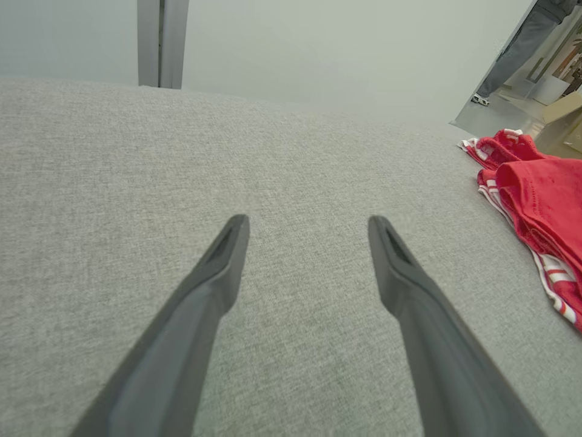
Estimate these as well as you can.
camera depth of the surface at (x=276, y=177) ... 215 mm
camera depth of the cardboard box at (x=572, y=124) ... 1583 mm
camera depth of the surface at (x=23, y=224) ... 135 mm
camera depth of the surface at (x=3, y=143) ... 166 mm
